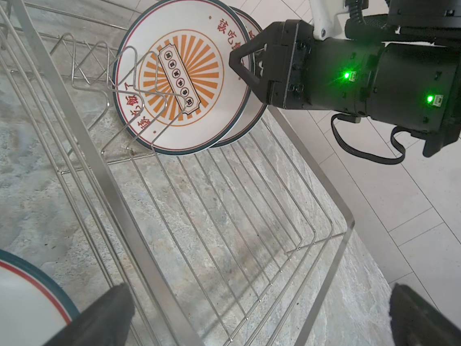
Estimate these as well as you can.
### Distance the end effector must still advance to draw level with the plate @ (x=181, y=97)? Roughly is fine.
Around 26 cm forward.

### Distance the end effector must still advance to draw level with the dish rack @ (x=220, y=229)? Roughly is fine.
Around 21 cm forward.

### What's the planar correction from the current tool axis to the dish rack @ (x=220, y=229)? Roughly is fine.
Go 5 cm left and 17 cm down.

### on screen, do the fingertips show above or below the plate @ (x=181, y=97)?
In the picture, the fingertips are below the plate @ (x=181, y=97).

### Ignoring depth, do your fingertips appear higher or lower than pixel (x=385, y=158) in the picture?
The fingertips are lower in the picture.

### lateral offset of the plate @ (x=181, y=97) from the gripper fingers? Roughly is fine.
Approximately 9 cm left.

